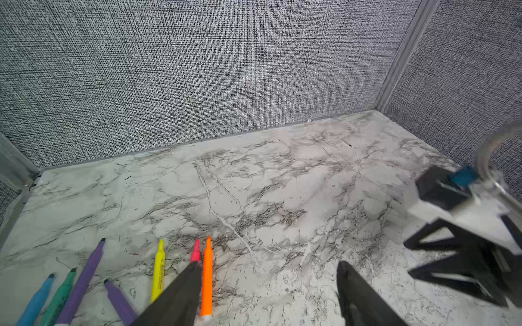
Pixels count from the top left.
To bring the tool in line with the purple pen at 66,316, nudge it left.
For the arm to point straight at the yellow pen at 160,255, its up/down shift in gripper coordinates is 18 centimeters down.
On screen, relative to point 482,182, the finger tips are lower.
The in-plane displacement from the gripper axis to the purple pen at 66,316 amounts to 28 centimeters to the left and 20 centimeters down.
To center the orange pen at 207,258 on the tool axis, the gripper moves 10 centimeters to the left and 19 centimeters down.
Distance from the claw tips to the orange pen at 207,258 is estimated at 26 centimeters.
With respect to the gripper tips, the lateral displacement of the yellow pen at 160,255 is 18 centimeters to the left.
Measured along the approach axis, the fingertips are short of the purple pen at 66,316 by 8 centimeters.
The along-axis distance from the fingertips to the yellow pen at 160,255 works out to 15 centimeters.
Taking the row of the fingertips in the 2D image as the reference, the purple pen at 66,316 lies below it.
